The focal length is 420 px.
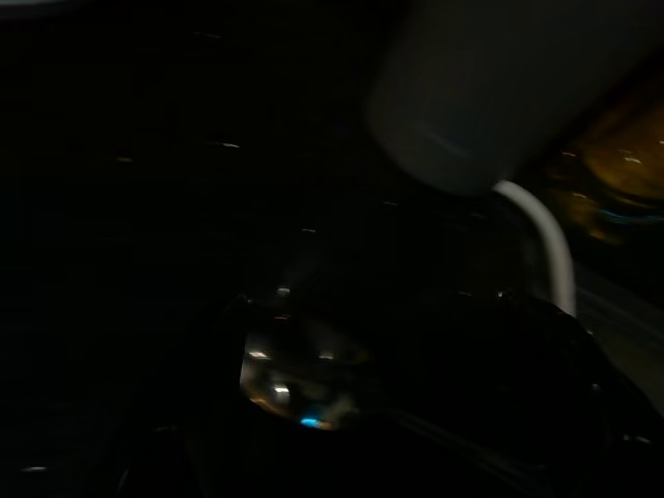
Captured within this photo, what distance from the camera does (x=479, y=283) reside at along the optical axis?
23.4 cm

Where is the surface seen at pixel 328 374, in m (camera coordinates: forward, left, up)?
(0.120, 0.002, -0.036)

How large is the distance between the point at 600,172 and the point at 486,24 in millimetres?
177

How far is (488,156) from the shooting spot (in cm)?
22.4

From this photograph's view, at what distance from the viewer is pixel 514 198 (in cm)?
27.8

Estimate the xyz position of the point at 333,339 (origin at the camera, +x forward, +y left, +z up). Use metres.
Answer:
(0.126, 0.001, -0.027)

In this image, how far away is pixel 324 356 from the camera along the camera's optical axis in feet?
0.399

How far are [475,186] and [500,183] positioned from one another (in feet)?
0.070

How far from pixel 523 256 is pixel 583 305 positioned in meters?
0.093

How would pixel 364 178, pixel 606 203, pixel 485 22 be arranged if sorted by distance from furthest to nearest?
pixel 606 203, pixel 364 178, pixel 485 22

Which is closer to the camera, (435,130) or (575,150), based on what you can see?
(435,130)

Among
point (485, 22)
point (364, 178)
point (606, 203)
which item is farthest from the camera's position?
point (606, 203)

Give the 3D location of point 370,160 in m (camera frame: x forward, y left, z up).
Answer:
(0.245, -0.020, 0.051)

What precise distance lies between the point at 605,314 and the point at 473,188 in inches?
6.67

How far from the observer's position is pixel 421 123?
229 mm

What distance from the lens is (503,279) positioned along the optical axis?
245 mm

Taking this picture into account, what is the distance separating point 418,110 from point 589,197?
0.167 meters

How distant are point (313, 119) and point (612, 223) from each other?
240 mm

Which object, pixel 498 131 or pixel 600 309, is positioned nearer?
pixel 498 131

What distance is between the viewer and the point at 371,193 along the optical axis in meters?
0.233

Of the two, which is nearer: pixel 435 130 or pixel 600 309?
pixel 435 130

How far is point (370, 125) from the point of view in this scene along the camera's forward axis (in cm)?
26.1

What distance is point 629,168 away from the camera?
29.2 centimetres
